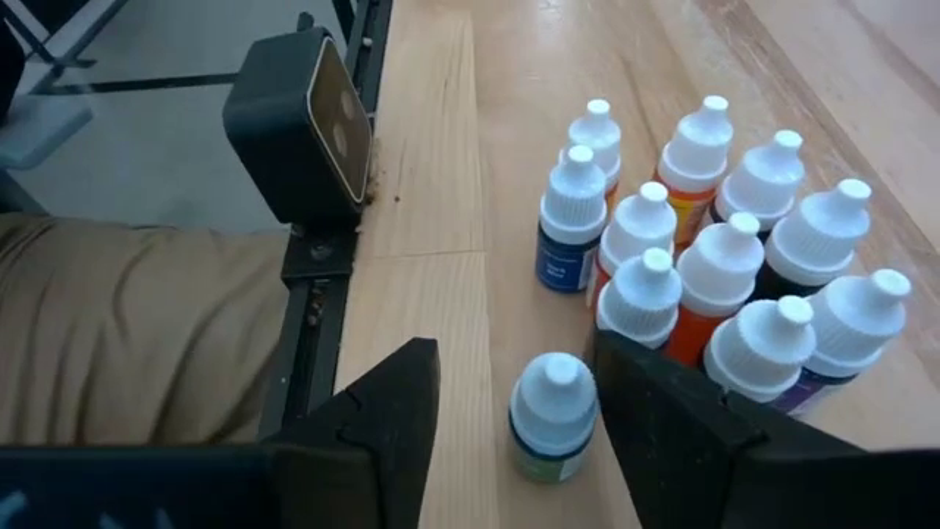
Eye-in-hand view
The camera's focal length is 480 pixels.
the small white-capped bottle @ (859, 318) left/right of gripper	right
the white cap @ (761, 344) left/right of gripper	right
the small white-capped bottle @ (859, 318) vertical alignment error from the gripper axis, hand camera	up 14 mm
